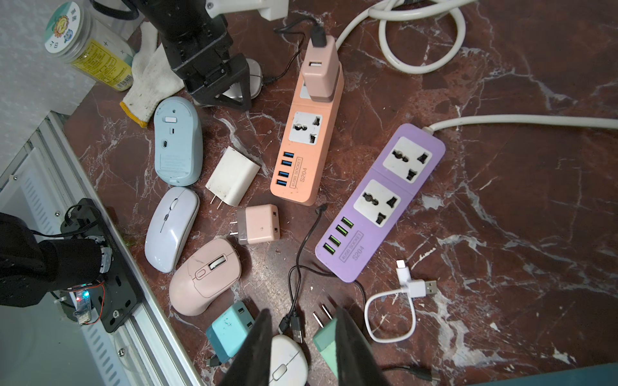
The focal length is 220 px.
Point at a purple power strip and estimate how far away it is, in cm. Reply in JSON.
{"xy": [410, 156], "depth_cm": 21.5}
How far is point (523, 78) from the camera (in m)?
0.224
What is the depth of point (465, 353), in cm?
20.7
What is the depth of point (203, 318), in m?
0.284
